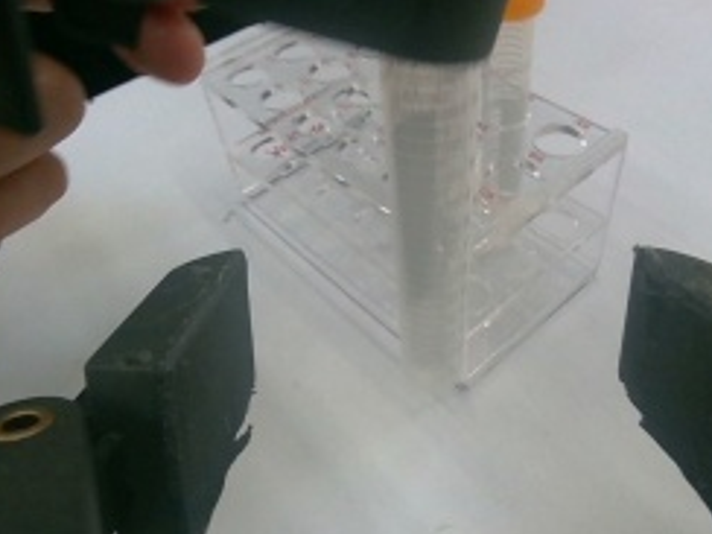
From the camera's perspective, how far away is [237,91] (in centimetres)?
26.1

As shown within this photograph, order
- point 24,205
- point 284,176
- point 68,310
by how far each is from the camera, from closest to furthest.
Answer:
point 24,205, point 68,310, point 284,176

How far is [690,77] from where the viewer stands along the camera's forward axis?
0.339 meters

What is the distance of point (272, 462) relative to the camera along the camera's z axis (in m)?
0.226

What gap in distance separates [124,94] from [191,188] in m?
0.108

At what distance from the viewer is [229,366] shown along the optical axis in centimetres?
9.0

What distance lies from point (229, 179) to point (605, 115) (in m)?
0.199

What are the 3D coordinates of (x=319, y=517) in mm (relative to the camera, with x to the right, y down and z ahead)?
(-12, 85, 210)

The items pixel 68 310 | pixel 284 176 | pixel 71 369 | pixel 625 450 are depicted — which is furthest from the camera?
pixel 284 176

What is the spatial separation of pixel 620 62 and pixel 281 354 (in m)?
0.255

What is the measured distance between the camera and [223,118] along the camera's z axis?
28.4cm

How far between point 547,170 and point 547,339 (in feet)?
0.239

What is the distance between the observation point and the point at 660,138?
31.1cm

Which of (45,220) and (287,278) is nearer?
(287,278)

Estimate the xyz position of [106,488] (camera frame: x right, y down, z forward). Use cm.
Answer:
(-2.6, 2.3, 6.7)

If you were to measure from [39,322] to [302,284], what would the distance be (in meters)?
0.118

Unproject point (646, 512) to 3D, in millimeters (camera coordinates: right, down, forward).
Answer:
(94, 79, 195)

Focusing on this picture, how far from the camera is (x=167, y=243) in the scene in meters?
0.309

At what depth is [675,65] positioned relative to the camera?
34.9 centimetres

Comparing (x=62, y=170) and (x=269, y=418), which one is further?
(x=269, y=418)

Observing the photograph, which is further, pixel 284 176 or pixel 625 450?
pixel 284 176

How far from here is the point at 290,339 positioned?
0.859 ft
